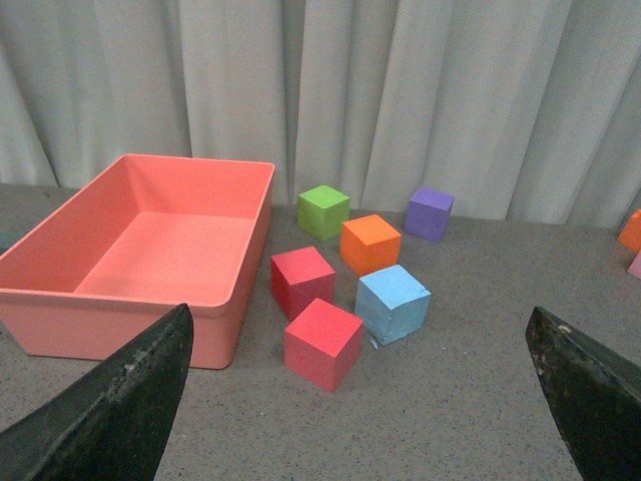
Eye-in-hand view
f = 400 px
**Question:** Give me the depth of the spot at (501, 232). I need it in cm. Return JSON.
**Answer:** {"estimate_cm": 69.5}

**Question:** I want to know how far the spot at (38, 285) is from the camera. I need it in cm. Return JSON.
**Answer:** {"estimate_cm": 43.9}

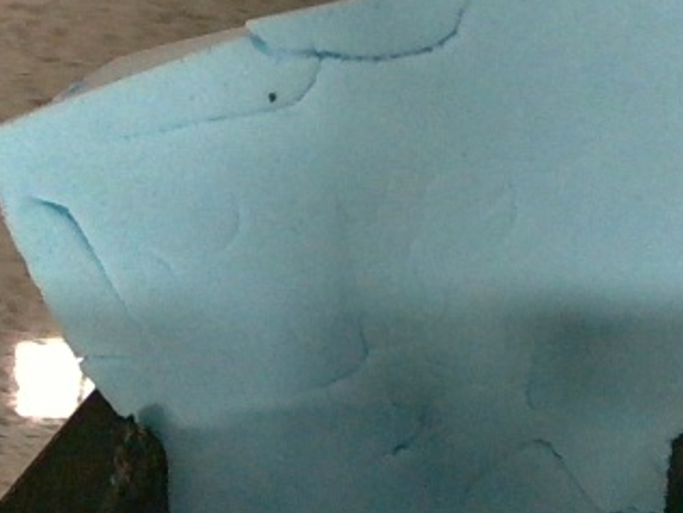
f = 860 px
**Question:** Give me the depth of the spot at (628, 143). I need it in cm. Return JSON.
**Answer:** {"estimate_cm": 7.0}

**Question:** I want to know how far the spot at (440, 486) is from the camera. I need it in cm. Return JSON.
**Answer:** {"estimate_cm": 8.0}

